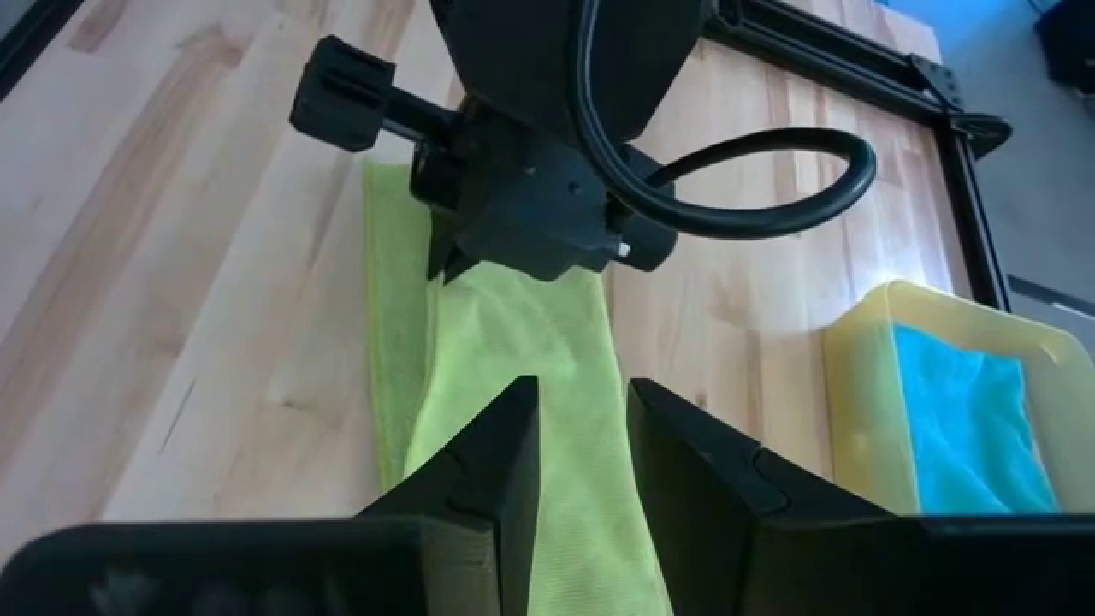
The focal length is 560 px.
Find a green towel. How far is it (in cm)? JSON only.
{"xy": [466, 334], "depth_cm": 33.8}
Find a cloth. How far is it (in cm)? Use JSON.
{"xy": [976, 454], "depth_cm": 38.8}
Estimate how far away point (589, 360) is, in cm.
35.7
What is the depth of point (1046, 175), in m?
2.324
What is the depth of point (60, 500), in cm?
24.8
